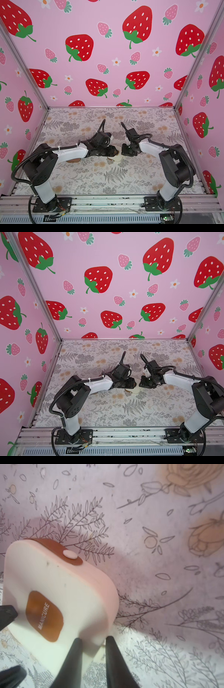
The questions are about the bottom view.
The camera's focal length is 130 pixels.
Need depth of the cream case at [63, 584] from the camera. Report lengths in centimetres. 8.8 cm
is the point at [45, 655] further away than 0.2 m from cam Nope
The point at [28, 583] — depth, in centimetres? 10.0 cm
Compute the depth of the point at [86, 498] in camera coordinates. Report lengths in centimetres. 9.3 cm
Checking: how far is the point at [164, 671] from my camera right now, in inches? 4.4 in
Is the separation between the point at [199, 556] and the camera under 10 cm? Yep
